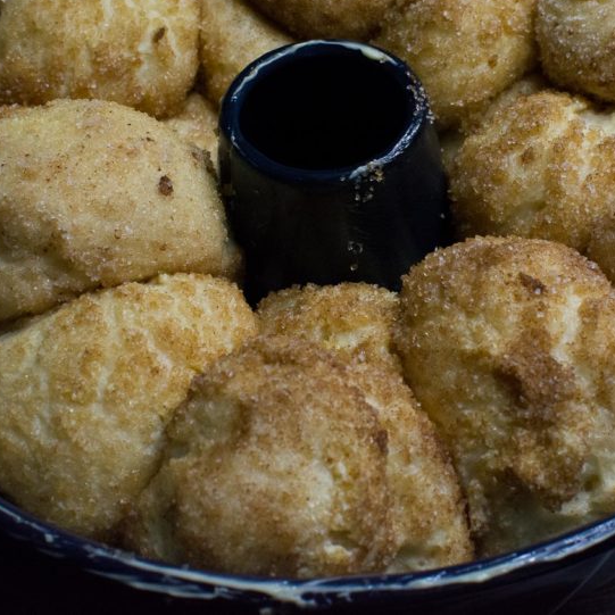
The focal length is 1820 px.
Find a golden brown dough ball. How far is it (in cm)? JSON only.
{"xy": [573, 161], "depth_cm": 38.7}
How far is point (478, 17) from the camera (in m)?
0.411
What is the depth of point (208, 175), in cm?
40.2
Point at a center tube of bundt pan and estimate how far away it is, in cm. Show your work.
Location: (330, 168)
Edge pixels: (309, 42), (348, 280)
Apparent size = √((348 - 309)² + (280 - 42)²) = 241 px
Actual size ≈ 5.3 cm
Distance = focal length · actual size / apparent size = 1820 · 5.3 / 241 = 40.0 cm
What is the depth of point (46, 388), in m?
0.362
